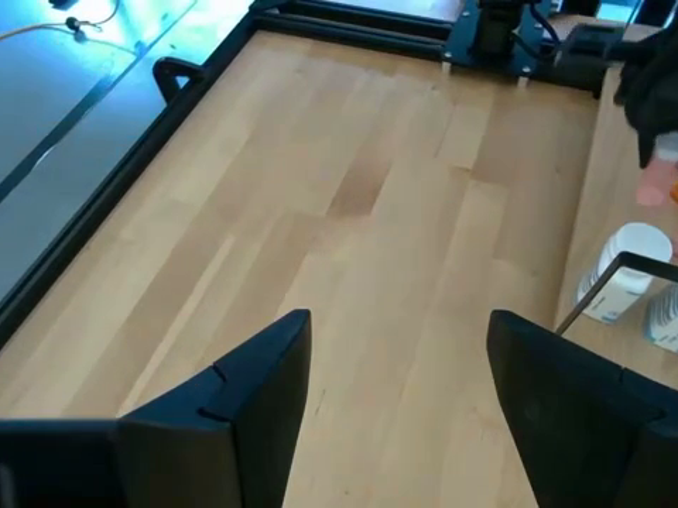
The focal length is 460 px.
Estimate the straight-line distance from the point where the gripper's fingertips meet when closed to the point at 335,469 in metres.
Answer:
0.310

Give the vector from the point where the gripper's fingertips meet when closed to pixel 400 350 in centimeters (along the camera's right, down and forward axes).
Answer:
(4.3, 7.1, 31.8)

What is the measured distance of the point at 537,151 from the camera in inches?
21.77

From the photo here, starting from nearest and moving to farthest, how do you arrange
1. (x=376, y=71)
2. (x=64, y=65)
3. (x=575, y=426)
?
(x=575, y=426), (x=376, y=71), (x=64, y=65)

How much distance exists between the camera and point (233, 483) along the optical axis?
66mm

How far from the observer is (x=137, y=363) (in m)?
0.438

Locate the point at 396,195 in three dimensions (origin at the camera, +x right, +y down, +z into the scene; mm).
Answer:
(67, -68, 529)

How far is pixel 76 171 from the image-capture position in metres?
1.787

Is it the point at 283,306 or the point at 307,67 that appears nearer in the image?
the point at 283,306

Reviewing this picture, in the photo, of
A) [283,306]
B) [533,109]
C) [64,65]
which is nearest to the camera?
[283,306]

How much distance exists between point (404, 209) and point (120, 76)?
203.9 cm

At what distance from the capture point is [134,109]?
196.3 centimetres

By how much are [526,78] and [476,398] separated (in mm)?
451

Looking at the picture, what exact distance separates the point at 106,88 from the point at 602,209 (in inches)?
85.59

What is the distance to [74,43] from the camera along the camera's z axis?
2261 millimetres

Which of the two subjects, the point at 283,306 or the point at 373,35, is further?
the point at 373,35

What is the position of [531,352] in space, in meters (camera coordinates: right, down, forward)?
(0.036, 0.018, 0.083)

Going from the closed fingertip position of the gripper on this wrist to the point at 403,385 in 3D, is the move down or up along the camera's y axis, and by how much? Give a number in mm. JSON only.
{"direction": "down", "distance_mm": 99}

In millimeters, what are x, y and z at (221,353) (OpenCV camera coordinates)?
(-112, 95, 438)

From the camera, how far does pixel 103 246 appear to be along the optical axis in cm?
51.6

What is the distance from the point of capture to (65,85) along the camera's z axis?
2083 mm

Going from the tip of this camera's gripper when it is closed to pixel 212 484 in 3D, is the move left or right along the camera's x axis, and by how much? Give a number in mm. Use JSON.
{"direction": "left", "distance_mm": 31}

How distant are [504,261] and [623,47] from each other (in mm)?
226

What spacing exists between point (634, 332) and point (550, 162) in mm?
244

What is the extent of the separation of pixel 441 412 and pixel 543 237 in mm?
223

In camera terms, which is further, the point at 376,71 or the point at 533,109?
the point at 376,71

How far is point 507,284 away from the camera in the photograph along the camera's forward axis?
17.98 inches
